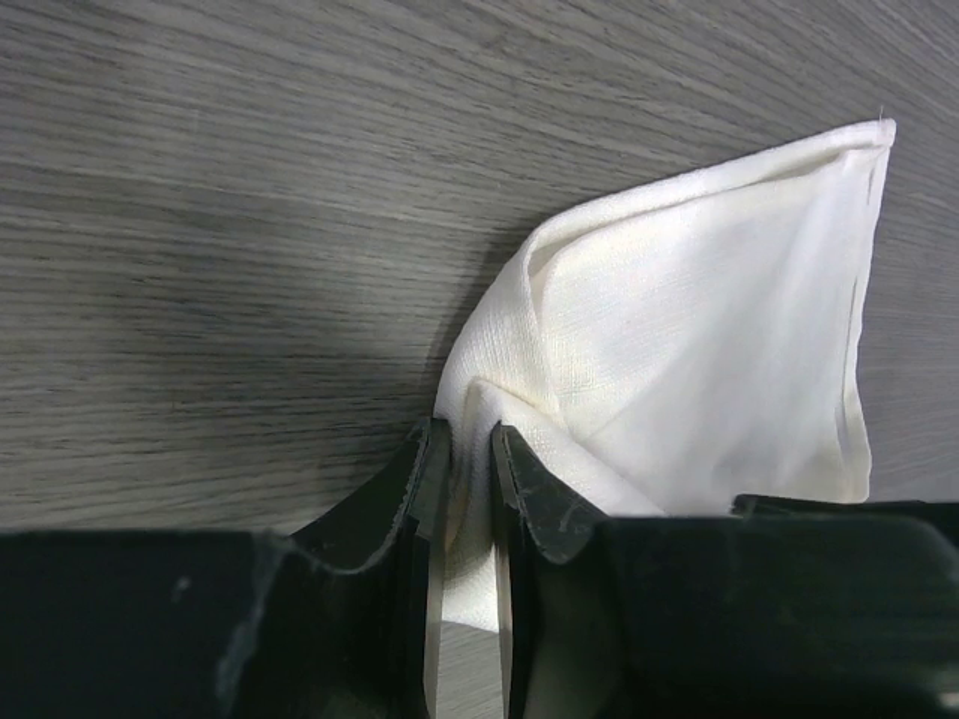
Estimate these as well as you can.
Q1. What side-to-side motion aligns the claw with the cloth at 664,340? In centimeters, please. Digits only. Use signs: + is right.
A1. 6.3

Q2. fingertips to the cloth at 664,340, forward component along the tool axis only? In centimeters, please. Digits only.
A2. 4.5

